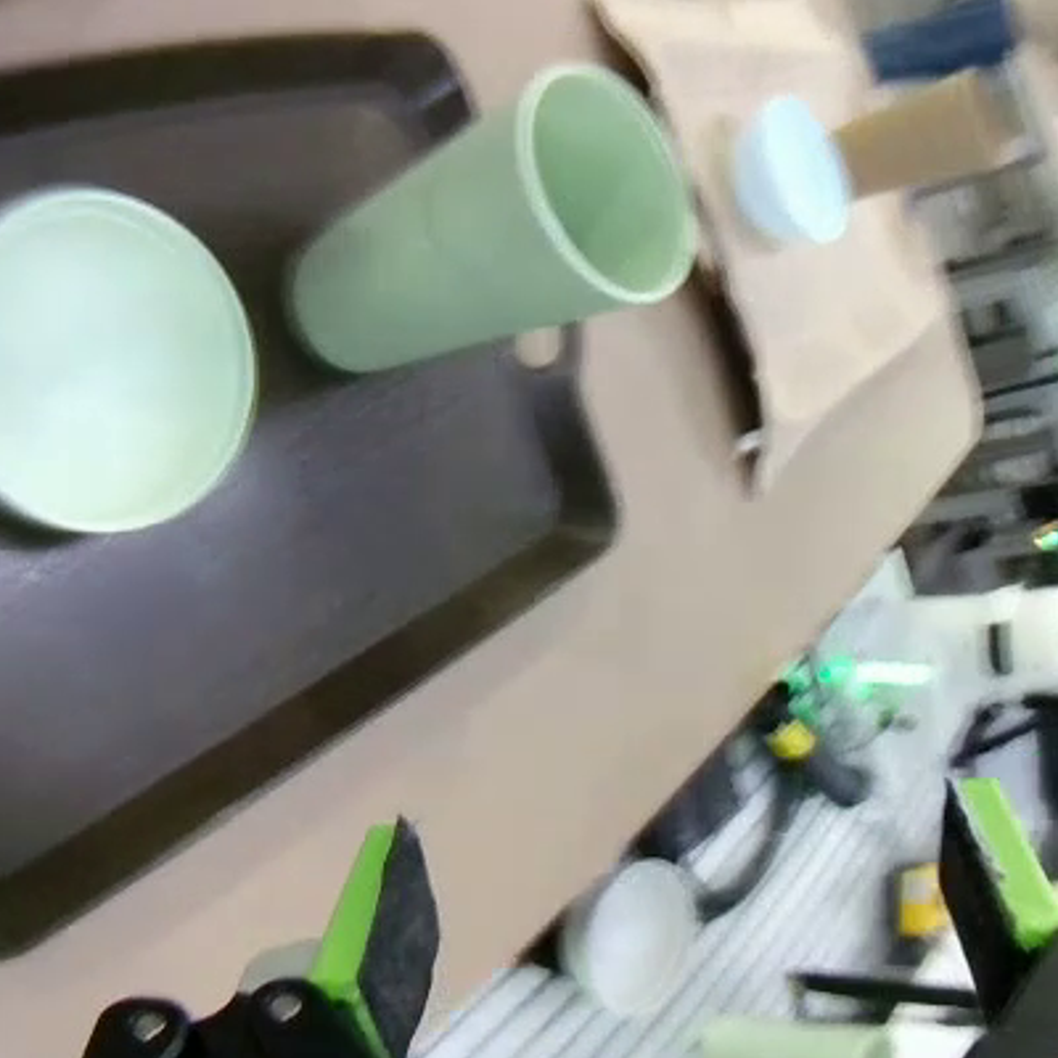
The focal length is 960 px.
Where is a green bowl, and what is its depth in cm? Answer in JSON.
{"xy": [85, 347], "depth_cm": 31.6}
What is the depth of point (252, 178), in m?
0.389
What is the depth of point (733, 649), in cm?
62.0
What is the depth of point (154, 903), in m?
0.313
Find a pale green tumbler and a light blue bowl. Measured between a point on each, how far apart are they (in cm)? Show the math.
Pale green tumbler: at (546, 220), depth: about 28.9 cm
Light blue bowl: at (792, 183), depth: about 66.4 cm
Gap in the image plane: about 19.8 cm
Depth gap = 66.4 - 28.9 = 37.5 cm
Total distance = sqrt(gap in the image plane^2 + depth gap^2) = sqrt(19.8^2 + 37.5^2) = 42.4 cm
